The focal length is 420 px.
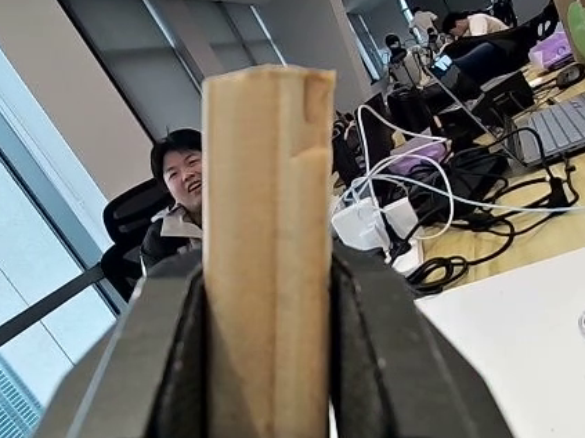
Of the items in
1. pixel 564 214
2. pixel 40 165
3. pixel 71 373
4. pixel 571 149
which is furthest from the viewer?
pixel 40 165

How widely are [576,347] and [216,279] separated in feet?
1.198

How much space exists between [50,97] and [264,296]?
200.7cm

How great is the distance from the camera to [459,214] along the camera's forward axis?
0.695 metres

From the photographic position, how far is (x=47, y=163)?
1782mm

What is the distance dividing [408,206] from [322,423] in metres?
0.602

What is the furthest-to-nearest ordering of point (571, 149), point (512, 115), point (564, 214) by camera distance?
point (512, 115) > point (571, 149) > point (564, 214)

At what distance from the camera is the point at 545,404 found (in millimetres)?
307

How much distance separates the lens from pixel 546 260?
0.460 m

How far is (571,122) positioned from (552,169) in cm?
17.1

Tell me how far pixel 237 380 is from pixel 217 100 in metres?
0.049

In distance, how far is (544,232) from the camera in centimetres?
53.1

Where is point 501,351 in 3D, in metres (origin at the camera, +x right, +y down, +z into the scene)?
(0.182, 0.117, 0.376)

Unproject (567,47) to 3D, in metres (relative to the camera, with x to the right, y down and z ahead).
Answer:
(0.825, -0.515, 1.319)

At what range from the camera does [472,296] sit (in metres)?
0.473

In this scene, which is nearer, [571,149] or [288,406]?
[288,406]

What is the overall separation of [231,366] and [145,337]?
0.018m

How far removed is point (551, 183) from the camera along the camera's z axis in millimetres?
565

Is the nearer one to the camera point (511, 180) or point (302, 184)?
point (302, 184)

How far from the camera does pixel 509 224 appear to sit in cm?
58.8

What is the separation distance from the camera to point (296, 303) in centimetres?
7.3

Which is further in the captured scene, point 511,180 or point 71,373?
point 511,180

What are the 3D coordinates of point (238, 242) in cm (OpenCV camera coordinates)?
(-0.9, 0.4, 7.2)
